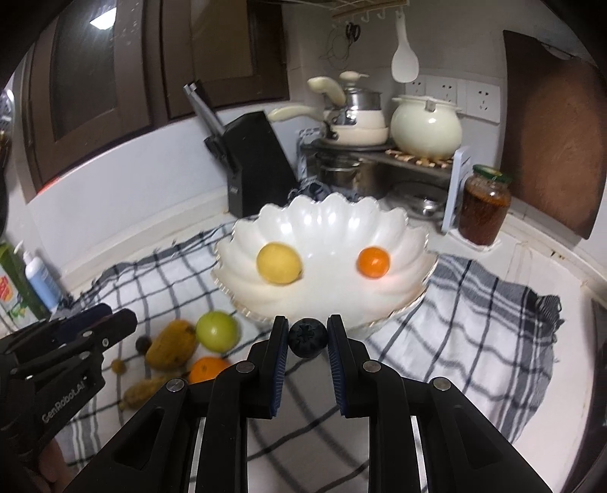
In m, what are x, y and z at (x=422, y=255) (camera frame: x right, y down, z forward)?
(0.148, -0.006, 0.273)

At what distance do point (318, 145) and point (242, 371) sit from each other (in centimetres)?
55.1

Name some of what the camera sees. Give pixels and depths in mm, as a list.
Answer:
- blueberry (307, 338): 112 mm
- checked cloth (474, 303): 264 mm
- cream pot (427, 131): 352 mm
- mango (171, 351): 214 mm
- small orange fruit (374, 262): 301 mm
- jar (484, 205): 322 mm

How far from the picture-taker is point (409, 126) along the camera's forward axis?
372 mm

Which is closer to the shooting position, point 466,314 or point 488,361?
point 488,361

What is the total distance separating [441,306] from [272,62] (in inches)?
28.57

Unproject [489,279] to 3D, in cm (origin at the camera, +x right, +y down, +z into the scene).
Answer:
(28.8, 2.9, 28.5)

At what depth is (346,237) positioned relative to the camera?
391 millimetres

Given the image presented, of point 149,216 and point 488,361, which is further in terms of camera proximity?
point 149,216

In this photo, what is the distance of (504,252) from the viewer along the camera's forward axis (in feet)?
1.152

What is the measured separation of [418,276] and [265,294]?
7.72 inches

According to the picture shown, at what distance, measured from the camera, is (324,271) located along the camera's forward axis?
34.2 centimetres

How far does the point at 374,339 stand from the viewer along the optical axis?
0.248 metres

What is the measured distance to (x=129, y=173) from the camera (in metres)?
0.375

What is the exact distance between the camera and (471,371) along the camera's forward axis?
0.190 metres

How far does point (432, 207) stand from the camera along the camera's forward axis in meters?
0.419

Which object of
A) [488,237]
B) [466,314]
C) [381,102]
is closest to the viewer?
[466,314]

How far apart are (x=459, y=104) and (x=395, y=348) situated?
53.7cm
